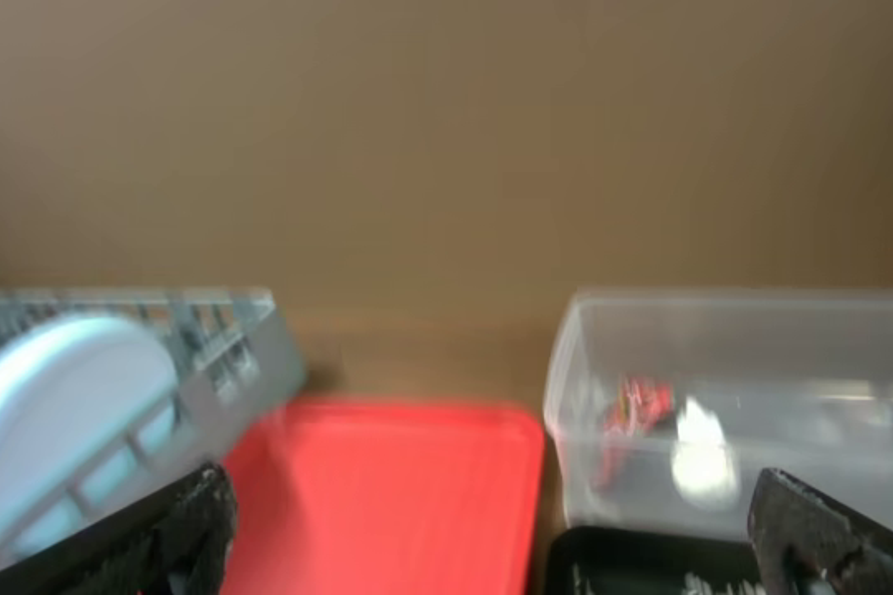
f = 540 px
Where is the black tray at 606,561 vertically relative to where my hand is pointing, in the wrist camera image? [cm] A rough figure will do. Spell it out.
Answer: twenty-four centimetres down
Left or right: which way must the jaws travel to line up with the black tray at 606,561?
Answer: right
How big is the sideways gap from the hand to the red tray at 386,488, and which way? [cm] A rough figure will do. Spell it out.
Answer: nine centimetres left
7.4 centimetres forward along the gripper axis — would that still leave it short of the black tray at 606,561?
Answer: yes
The red tray at 386,488: still ahead of the fingertips after they advance 40 centimetres in the direction they face?
Answer: no
